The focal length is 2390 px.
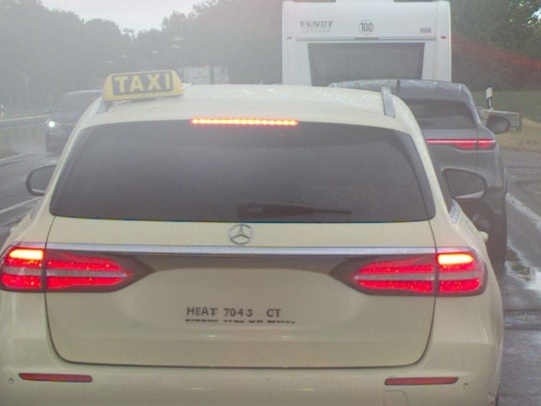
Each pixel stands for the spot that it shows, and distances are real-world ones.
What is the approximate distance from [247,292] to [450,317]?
25.8 inches

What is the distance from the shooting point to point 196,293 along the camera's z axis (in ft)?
25.0

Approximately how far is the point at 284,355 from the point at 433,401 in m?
0.50

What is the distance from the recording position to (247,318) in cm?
764

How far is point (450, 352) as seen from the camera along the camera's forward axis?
25.1ft

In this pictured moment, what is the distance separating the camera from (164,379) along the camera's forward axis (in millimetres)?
7607

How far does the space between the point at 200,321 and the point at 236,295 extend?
15 cm

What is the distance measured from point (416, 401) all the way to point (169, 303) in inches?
33.3

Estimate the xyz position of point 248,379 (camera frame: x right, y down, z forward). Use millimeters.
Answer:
(-67, 557, 7597)

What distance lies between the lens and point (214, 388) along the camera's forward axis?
7568 millimetres

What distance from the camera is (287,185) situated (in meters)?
7.67

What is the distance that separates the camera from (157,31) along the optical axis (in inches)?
311

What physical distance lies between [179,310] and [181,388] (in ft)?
0.81

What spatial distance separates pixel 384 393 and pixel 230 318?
55cm

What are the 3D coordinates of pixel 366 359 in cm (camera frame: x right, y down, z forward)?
(31, 50, 763)

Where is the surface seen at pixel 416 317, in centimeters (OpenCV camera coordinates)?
(47, 37, 766)

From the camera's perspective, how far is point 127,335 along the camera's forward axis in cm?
765

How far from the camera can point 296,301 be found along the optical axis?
7636mm
